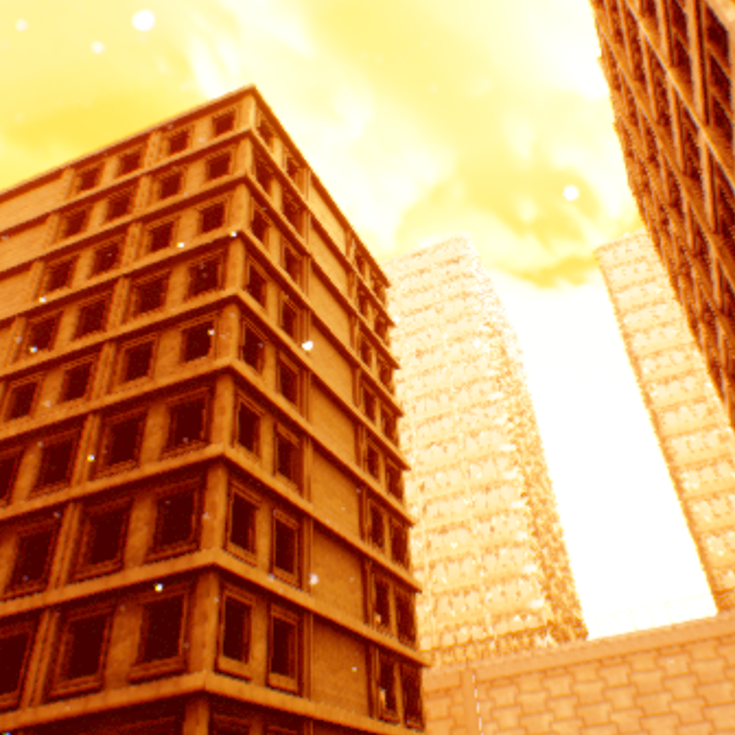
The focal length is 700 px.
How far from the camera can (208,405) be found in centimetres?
2239

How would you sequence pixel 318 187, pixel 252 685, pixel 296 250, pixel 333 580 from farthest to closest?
pixel 318 187 > pixel 296 250 > pixel 333 580 > pixel 252 685

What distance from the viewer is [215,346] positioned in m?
23.6

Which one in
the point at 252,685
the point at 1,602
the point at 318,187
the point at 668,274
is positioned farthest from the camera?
the point at 668,274

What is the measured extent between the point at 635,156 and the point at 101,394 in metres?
28.2

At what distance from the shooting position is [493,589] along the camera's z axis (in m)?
65.5

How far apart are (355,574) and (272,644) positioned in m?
7.00

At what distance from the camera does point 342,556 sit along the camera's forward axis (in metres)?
27.0

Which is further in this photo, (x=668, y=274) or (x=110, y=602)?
(x=668, y=274)

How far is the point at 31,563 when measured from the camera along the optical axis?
26.6 metres

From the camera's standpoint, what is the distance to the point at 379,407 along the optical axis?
35564mm

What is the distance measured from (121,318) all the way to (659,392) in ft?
182

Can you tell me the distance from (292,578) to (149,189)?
17.5 meters

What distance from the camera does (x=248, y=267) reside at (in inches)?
1022

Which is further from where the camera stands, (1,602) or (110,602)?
(1,602)

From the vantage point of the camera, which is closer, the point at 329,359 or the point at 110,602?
the point at 110,602

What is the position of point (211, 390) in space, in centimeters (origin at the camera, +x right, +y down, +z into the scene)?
(-486, 56, 2265)

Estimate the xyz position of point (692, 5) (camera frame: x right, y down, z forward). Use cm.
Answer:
(801, -895, 1586)

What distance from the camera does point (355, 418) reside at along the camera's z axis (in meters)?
31.5

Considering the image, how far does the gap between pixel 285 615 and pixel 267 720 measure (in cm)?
284

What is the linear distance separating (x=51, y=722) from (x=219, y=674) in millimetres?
4672

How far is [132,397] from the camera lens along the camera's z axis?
77.4ft

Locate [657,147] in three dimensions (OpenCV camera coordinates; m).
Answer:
(12.17, -9.30, 27.75)
